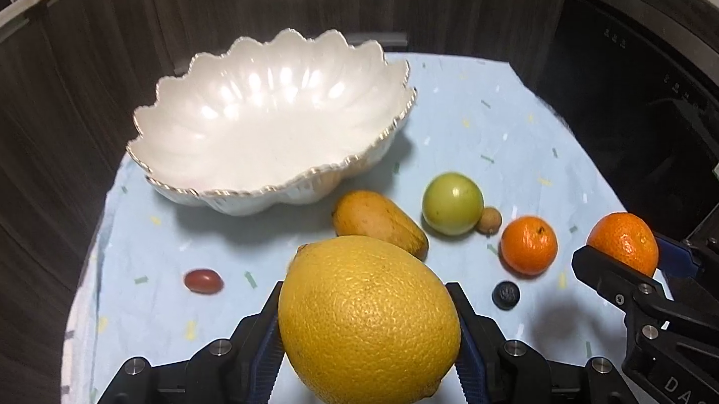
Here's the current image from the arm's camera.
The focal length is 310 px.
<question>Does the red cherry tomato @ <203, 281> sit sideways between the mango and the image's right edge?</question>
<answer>no</answer>
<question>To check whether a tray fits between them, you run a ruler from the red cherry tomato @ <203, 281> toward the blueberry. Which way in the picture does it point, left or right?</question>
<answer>right</answer>
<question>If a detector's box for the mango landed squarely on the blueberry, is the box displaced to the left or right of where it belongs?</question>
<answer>right</answer>
